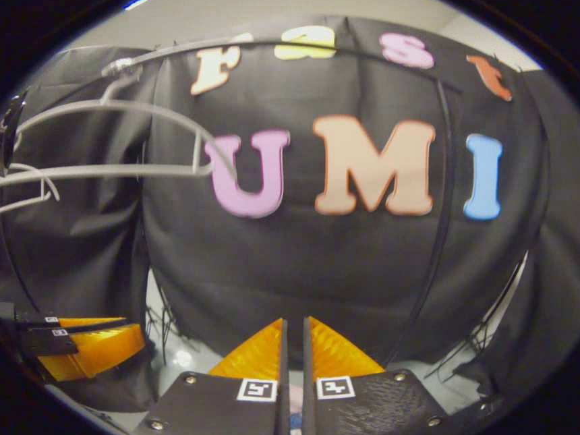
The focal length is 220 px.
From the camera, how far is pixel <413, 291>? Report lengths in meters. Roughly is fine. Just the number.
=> 0.58
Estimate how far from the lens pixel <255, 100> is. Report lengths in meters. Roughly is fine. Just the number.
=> 0.60
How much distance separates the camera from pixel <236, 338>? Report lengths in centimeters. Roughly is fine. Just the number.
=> 78
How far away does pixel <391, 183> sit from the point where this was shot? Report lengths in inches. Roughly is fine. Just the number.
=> 22
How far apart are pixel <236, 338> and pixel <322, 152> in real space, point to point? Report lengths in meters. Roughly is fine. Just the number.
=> 0.89
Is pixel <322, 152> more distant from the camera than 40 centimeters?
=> yes
